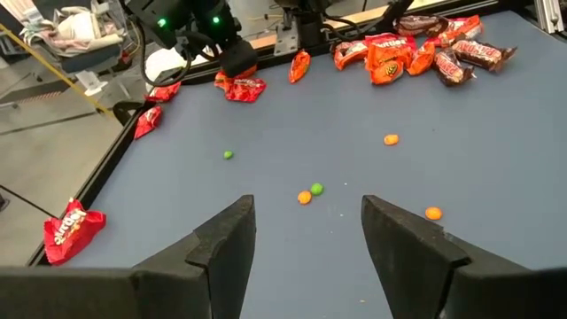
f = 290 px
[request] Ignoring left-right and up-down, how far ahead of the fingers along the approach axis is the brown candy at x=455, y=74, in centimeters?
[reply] The forward offset of the brown candy at x=455, y=74 from the gripper's fingertips along the gripper's axis is 31.1cm.
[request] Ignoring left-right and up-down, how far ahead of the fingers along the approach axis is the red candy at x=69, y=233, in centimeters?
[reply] The forward offset of the red candy at x=69, y=233 from the gripper's fingertips along the gripper's axis is 21.7cm.
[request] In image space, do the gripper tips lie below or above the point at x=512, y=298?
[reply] The gripper tips appear above the point at x=512, y=298 in the photo.
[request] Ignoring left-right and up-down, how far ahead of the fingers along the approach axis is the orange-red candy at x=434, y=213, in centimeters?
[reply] The forward offset of the orange-red candy at x=434, y=213 from the gripper's fingertips along the gripper's axis is 14.7cm.
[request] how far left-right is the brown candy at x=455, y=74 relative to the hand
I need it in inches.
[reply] With respect to the gripper tips, the lateral displacement of the brown candy at x=455, y=74 is 8.7in right.
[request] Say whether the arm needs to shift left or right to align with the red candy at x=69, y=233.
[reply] Aligning the TCP with the red candy at x=69, y=233 requires a shift to the left.
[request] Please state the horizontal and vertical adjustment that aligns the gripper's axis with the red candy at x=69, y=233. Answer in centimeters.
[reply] The sideways and vertical offset from the gripper's axis to the red candy at x=69, y=233 is 29.2cm left and 15.7cm down.
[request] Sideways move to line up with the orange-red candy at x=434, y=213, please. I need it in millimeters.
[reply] Measured sideways from the fingers, the position of the orange-red candy at x=434, y=213 is 133mm right.
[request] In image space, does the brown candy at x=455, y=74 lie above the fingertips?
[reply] Yes.
